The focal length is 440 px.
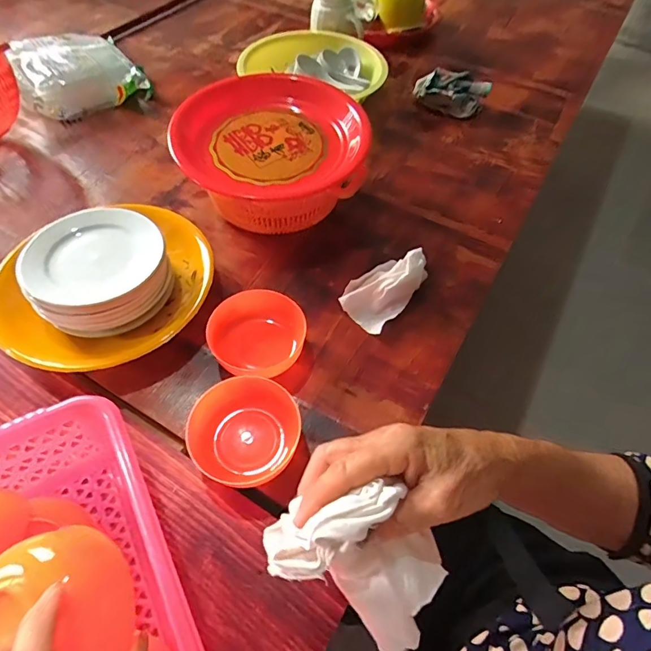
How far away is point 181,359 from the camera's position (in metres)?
0.511

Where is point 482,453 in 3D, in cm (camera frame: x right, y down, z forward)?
(9.6, 7.8, 27.0)

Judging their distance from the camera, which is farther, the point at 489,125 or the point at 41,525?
the point at 489,125

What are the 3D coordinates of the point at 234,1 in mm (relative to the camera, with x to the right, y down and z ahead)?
(-208, -738, 1008)

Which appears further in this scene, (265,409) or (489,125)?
(489,125)

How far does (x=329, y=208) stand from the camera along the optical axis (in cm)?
56.3

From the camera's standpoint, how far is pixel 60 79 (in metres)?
0.723

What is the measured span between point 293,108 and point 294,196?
0.161 m

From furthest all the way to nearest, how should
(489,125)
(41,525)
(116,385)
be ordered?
(489,125), (116,385), (41,525)

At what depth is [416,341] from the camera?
0.514 metres

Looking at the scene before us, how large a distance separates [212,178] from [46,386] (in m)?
0.302

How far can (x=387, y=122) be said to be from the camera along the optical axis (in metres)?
0.725

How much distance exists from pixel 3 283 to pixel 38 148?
37.9 cm

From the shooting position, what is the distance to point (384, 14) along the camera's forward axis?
0.904m

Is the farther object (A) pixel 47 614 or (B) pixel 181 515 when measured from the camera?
(B) pixel 181 515

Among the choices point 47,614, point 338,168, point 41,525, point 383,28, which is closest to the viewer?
point 47,614

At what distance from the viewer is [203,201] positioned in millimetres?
633

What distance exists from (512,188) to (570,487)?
48.8cm

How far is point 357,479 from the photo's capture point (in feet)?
0.844

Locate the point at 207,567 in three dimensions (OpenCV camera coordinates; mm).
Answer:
(-103, 210, 386)

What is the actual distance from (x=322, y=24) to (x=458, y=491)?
0.878 meters

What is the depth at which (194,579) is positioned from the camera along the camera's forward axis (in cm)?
38.1

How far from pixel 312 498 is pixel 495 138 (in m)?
0.720
